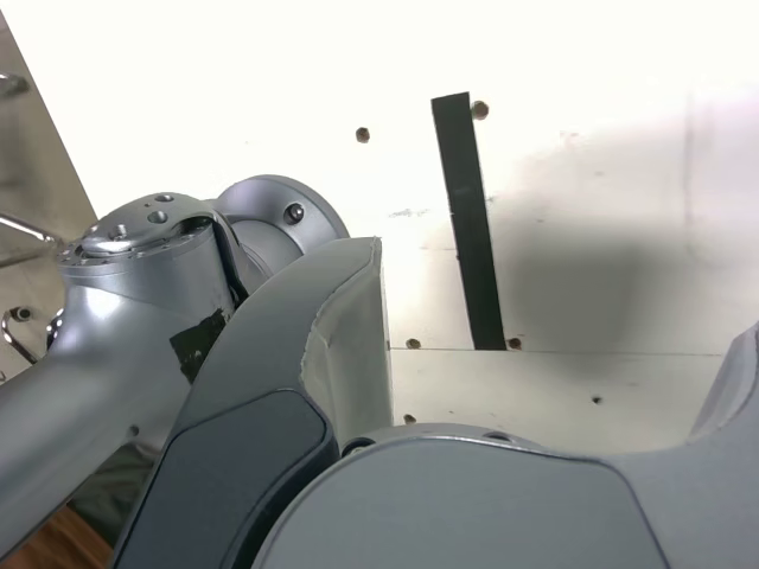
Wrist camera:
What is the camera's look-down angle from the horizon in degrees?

56°

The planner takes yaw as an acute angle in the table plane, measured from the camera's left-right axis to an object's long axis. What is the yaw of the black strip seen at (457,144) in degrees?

76°

